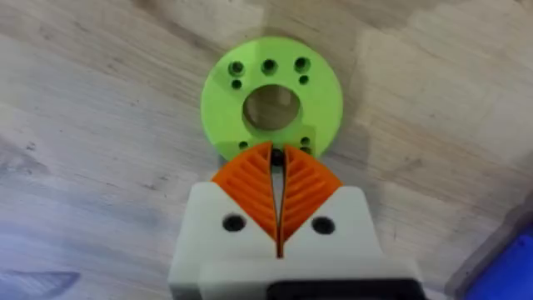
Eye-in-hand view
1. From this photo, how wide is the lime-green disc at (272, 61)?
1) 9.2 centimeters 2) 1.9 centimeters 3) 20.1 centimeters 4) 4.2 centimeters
1)
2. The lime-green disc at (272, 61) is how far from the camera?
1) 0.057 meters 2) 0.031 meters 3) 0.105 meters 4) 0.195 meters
4)
